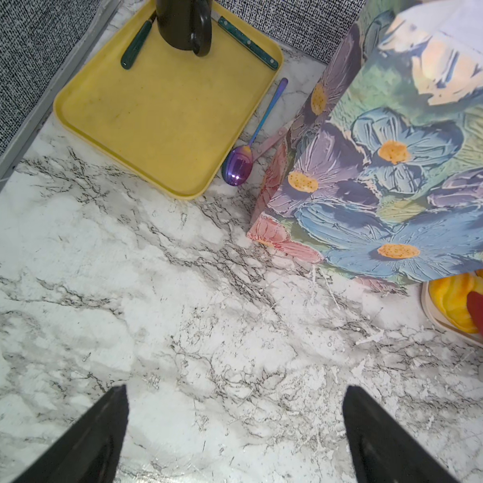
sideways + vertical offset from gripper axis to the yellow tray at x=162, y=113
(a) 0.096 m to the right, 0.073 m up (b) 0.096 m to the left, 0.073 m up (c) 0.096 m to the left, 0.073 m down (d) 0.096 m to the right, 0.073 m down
(b) 0.096 m to the left, 0.073 m up

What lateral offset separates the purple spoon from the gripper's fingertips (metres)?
0.010 m to the right.

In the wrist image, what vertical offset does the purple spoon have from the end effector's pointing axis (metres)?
0.014 m up.

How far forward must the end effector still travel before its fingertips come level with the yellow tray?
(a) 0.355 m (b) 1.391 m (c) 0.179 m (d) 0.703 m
(a) 0.355 m

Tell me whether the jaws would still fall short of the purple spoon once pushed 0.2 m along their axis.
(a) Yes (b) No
(a) Yes

